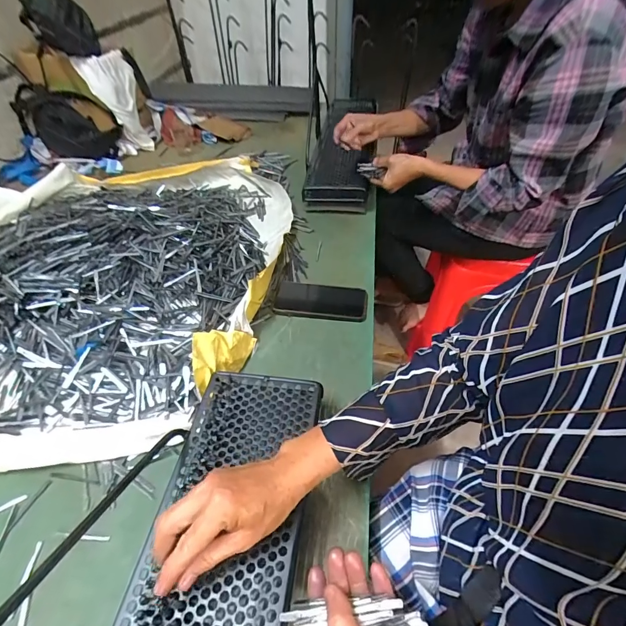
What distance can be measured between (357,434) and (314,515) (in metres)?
0.140

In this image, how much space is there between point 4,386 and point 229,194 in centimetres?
62.4

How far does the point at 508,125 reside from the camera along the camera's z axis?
70.3 centimetres

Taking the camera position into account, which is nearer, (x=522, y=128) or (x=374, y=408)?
(x=374, y=408)

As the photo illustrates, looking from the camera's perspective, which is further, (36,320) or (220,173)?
(220,173)

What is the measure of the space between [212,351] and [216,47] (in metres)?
1.967

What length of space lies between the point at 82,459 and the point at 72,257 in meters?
0.377

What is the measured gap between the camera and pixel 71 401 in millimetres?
533

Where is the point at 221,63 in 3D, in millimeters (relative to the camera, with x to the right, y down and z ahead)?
(-488, -1333, 1936)

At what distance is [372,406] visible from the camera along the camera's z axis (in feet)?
1.205

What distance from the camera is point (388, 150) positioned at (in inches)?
38.23

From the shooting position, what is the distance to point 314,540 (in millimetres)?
405

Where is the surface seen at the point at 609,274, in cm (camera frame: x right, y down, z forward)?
(18.6, -2.4, 22.7)

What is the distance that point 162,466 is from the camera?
468 mm

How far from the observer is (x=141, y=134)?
116.2 centimetres

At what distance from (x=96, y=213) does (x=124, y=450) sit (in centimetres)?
47.6

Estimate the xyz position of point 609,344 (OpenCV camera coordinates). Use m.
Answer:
(0.188, 0.020, 0.229)

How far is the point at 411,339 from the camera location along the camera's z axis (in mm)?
1274

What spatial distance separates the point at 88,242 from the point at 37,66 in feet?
2.685

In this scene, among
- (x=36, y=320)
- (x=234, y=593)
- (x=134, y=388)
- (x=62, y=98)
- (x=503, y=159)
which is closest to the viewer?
(x=234, y=593)

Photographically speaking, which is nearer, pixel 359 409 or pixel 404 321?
pixel 359 409

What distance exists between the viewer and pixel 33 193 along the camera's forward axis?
829 mm

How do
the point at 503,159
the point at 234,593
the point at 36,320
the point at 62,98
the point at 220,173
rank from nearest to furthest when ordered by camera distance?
the point at 234,593
the point at 36,320
the point at 503,159
the point at 220,173
the point at 62,98
